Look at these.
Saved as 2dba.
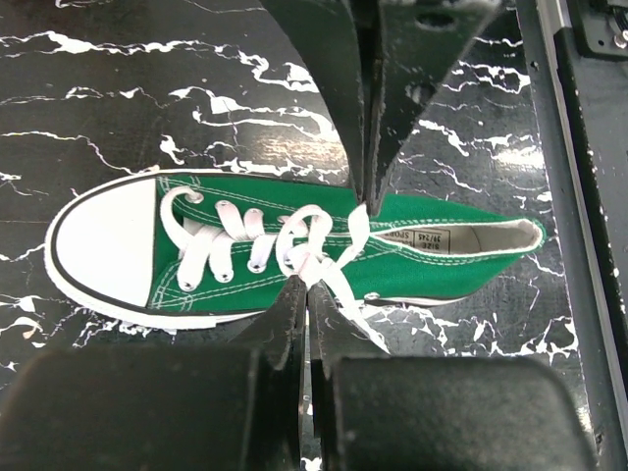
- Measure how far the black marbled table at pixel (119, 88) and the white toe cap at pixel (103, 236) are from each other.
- 12.2 centimetres
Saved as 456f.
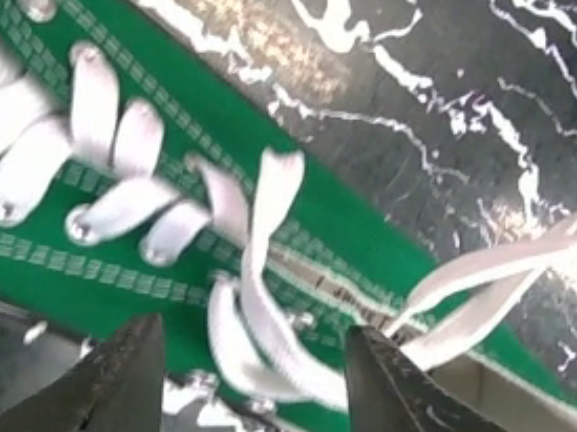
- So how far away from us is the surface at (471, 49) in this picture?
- 29.9 centimetres
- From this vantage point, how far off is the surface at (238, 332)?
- 18.6 centimetres
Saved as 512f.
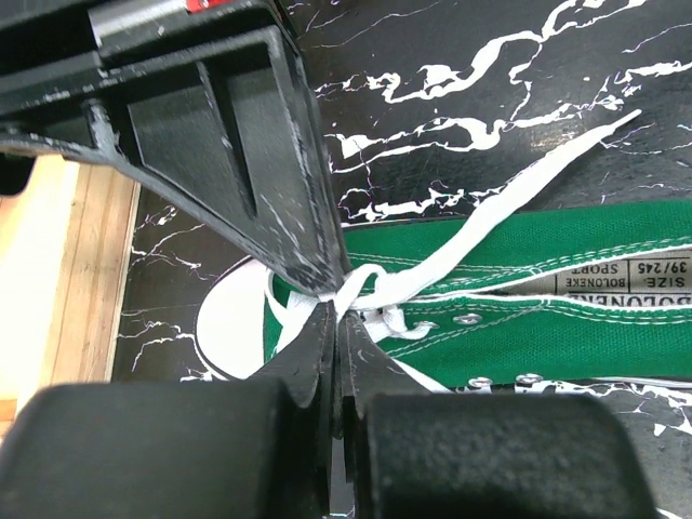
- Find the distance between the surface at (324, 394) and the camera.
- 7.5 centimetres
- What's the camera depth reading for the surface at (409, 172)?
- 23.5 centimetres
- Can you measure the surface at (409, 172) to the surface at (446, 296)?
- 11.4 centimetres
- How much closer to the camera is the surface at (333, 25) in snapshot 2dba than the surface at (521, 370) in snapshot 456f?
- 13.8 centimetres
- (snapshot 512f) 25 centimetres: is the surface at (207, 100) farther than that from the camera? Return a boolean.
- False
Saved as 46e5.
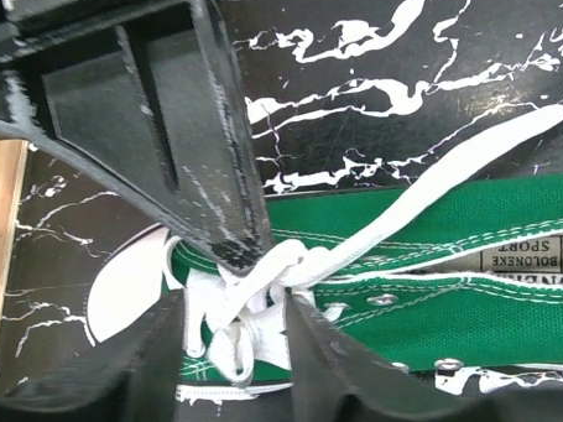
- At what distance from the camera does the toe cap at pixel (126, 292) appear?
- 21.9 centimetres
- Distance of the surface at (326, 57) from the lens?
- 26.3 centimetres
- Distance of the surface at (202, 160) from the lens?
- 14.2 centimetres
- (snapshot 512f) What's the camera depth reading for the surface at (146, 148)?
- 13.3 centimetres
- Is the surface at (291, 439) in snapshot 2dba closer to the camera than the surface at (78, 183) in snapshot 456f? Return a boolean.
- True
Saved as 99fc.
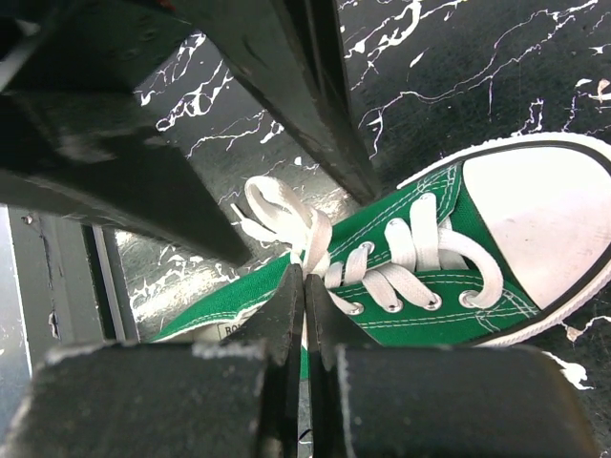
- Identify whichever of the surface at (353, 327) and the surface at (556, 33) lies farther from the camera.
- The surface at (556, 33)
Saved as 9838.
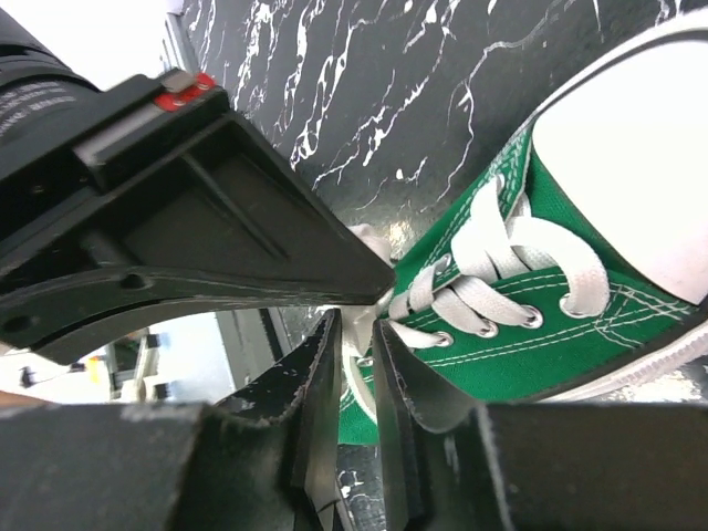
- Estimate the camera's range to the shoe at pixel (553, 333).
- 14.1 centimetres
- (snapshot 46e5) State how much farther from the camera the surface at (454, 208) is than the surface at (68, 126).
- 2.8 centimetres
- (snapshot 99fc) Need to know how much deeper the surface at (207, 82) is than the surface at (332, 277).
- 13.2 centimetres
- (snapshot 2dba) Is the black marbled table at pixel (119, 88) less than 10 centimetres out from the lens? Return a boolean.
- False
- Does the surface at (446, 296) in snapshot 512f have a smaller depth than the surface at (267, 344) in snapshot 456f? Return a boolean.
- True
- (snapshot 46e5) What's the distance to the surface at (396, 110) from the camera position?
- 23.7 centimetres
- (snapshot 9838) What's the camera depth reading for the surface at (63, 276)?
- 13.0 centimetres
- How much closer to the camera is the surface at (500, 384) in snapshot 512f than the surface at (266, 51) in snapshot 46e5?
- 12.0 centimetres
